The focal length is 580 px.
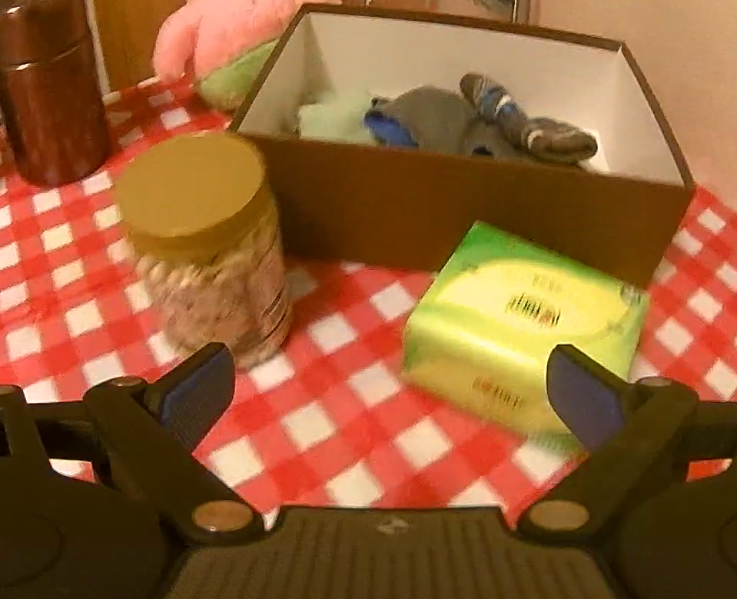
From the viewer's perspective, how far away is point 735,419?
0.081 metres

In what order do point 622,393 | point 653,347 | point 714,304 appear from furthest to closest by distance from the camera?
point 714,304 > point 653,347 > point 622,393

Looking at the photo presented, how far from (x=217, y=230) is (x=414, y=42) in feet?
1.169

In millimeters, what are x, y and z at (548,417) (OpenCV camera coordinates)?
(105, 72, 326)

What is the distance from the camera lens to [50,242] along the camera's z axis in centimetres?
46.1

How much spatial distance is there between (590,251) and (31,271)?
0.462 metres

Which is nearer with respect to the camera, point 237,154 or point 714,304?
point 237,154

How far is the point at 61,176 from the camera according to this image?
0.503 metres

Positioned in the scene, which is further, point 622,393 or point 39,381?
point 39,381

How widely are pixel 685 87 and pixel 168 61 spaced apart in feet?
1.789

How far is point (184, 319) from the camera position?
34.8 centimetres

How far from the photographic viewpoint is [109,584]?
0.050 m

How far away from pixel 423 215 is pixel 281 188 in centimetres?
10.4

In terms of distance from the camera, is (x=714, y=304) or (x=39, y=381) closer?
(x=39, y=381)

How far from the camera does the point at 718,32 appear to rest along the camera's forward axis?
1.482 ft

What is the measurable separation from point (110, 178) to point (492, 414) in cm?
41.8

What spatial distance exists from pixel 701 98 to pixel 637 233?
246 millimetres

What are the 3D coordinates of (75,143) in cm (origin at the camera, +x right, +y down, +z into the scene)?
(-28.8, -14.2, 49.2)

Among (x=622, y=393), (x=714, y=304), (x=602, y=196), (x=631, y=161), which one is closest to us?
(x=622, y=393)

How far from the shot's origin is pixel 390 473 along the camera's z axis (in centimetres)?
35.3

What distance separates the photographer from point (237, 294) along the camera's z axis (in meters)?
0.342

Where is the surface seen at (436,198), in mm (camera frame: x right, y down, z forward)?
(48, -70, 395)

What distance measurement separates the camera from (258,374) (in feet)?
1.312
